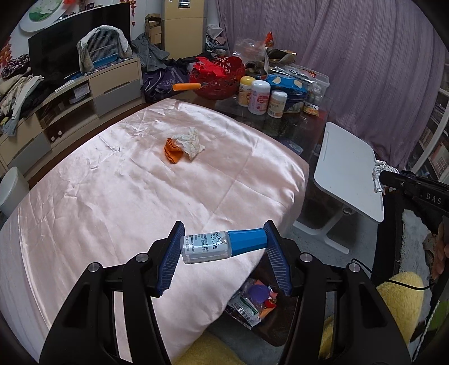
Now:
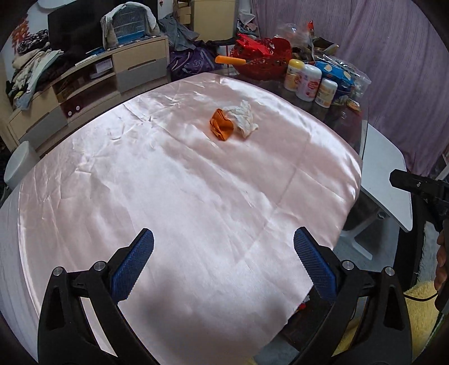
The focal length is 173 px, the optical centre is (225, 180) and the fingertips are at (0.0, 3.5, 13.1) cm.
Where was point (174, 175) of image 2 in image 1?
[137, 195]
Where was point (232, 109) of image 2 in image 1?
[179, 137]
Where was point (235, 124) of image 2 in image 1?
[182, 149]
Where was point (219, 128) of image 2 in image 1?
[170, 154]
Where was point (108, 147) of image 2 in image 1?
[88, 175]
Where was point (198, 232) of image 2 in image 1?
[153, 236]
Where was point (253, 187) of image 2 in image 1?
[195, 200]
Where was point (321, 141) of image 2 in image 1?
[263, 153]
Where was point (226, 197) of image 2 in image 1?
[174, 209]
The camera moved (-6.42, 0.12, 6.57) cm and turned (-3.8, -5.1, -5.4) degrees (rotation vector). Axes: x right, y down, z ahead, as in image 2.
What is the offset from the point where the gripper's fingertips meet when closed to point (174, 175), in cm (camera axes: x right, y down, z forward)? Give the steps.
Same point in image 1: (137, 195)
Lens distortion: too large to triangulate
Depth ~ 23.1 cm
Right of the camera ~ -6.9 cm
Down from the camera ~ -0.8 cm
Offset = (right, down, depth) - fingertips = (-6.9, -0.8, 23.1) - (0.0, 3.5, 13.1) = (-6.9, -4.3, 10.0) cm
Is that point where the fingertips would close? no
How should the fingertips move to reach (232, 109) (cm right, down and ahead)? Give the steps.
Same point in image 1: (179, 137)
Lens distortion: too large to triangulate
Depth ~ 26.2 cm
Right of the camera ~ 1.2 cm
Down from the camera ~ -11.4 cm
Offset = (right, down, depth) - fingertips = (1.2, -11.4, 26.2) - (0.0, 3.5, 13.1) = (1.2, -14.9, 13.1) cm
Is that point where the fingertips would close? no
